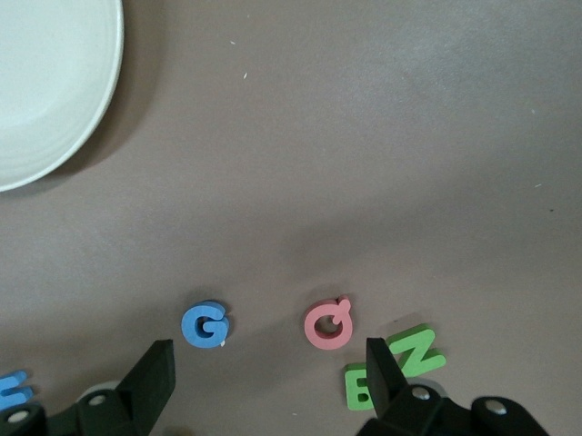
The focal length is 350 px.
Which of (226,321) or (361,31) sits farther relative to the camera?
(226,321)

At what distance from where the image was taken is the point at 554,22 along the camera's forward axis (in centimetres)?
20.4

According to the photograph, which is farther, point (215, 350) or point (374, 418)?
point (215, 350)

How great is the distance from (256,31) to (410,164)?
0.125 metres

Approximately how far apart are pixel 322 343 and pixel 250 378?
0.200ft

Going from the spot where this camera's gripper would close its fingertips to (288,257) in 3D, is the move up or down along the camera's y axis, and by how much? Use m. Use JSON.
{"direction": "up", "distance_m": 0.034}

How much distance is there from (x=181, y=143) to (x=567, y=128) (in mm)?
240

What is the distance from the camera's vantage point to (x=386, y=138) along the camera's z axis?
21.8 cm

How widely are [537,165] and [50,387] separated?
37.3 centimetres

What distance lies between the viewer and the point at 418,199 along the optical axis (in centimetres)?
22.4

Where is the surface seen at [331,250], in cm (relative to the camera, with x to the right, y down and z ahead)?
(2.5, 2.0, 23.2)

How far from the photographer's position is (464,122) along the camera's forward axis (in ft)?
0.705

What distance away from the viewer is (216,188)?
0.228m

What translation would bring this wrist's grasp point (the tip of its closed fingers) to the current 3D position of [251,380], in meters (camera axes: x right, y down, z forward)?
(-0.019, 0.056, 0.089)

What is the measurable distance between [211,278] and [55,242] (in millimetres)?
110

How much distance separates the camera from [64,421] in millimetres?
103

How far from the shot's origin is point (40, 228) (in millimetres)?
237

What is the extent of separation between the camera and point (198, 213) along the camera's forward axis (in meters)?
0.231

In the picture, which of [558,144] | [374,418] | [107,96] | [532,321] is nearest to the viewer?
[374,418]

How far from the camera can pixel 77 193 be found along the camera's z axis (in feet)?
0.760

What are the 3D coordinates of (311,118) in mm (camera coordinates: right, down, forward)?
(11, -63, 218)

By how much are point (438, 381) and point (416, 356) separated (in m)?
0.032

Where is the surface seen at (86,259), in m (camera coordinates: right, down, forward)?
(-0.142, 0.027, 0.240)

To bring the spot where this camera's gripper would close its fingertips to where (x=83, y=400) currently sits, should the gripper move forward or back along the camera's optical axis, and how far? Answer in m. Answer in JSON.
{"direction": "back", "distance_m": 0.059}

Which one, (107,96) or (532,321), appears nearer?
(107,96)

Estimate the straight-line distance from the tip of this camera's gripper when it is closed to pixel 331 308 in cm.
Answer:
7.7

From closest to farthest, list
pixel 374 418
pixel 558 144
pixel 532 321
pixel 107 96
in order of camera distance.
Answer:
pixel 374 418
pixel 107 96
pixel 558 144
pixel 532 321
